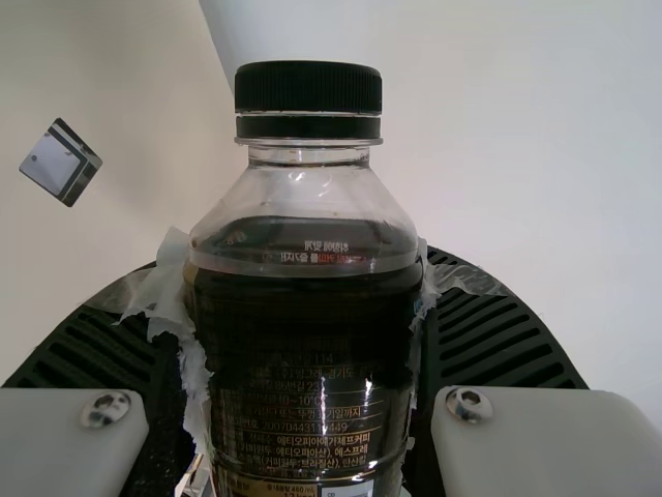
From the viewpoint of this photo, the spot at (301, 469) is 9.4 cm away.
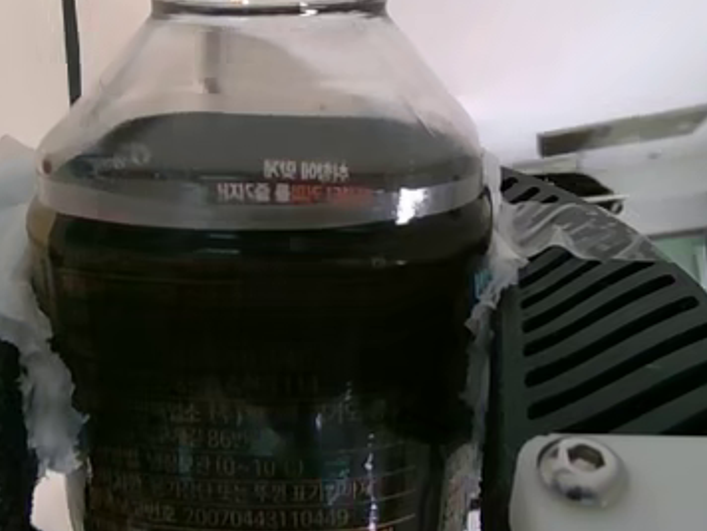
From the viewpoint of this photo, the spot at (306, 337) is 8.9 cm away.
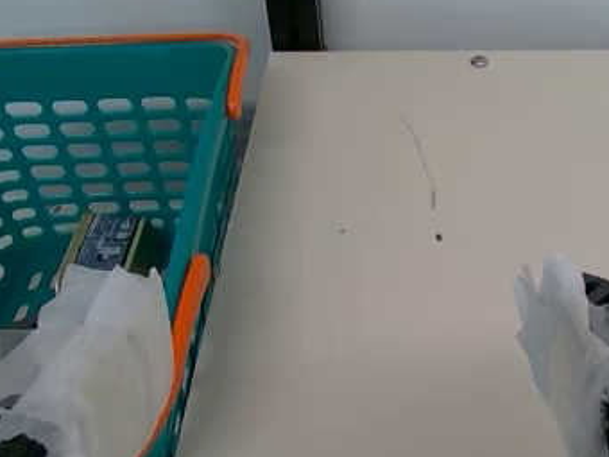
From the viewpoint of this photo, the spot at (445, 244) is 41.5 cm away.
